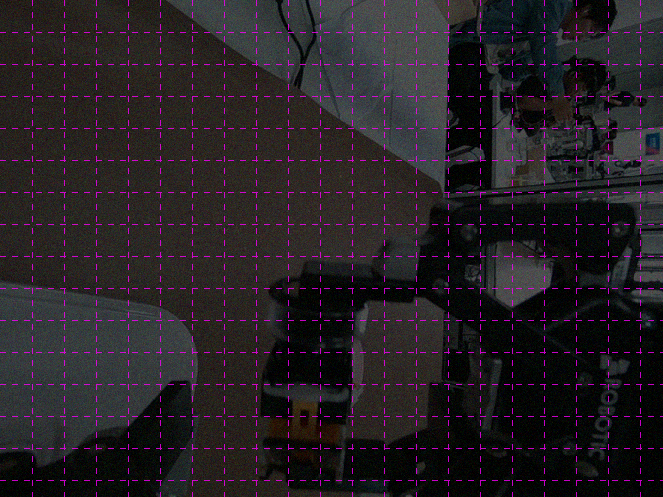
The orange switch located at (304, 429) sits 14.4 centimetres from the camera.
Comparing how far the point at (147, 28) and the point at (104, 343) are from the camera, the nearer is the point at (104, 343).
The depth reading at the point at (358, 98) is 86.9 centimetres.
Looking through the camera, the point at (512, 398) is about 15.5 centimetres away.
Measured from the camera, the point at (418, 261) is 15.1 centimetres away.
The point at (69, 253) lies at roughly 40.5 centimetres from the camera.
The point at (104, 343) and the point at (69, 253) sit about 17.0 centimetres from each other.
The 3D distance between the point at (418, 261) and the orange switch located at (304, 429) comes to 7.4 centimetres.
